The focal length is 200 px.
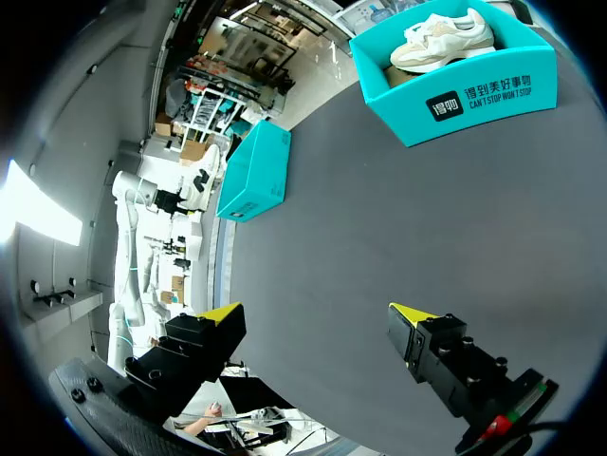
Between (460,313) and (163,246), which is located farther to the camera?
(163,246)

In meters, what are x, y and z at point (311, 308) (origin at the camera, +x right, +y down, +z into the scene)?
(-0.013, 0.181, 0.464)

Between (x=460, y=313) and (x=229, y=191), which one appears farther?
(x=229, y=191)

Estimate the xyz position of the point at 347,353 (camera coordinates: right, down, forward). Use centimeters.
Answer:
(6.4, 25.0, 35.9)

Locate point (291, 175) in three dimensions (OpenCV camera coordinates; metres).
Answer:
(-0.084, -0.195, 0.640)

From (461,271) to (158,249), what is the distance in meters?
1.98

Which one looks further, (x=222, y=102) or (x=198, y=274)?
(x=222, y=102)

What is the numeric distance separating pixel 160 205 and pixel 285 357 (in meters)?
0.69

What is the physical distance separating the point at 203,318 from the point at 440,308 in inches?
12.17

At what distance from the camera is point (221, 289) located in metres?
1.24

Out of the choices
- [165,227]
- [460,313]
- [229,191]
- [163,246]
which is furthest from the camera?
[165,227]

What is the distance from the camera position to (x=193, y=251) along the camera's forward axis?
6.134 feet

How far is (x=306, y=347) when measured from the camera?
451 millimetres

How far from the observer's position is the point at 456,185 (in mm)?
259

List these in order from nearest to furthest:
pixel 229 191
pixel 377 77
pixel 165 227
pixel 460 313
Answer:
pixel 460 313 → pixel 377 77 → pixel 229 191 → pixel 165 227

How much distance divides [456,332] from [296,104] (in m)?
3.19

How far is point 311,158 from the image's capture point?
22.54 inches

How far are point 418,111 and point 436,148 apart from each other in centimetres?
8.5

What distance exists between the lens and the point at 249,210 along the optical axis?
2.413 ft

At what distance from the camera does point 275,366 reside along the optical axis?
1.760ft

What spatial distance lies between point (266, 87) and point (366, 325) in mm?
3766

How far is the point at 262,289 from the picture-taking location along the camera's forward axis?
2.172 ft

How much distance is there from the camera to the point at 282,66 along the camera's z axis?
11.665 ft
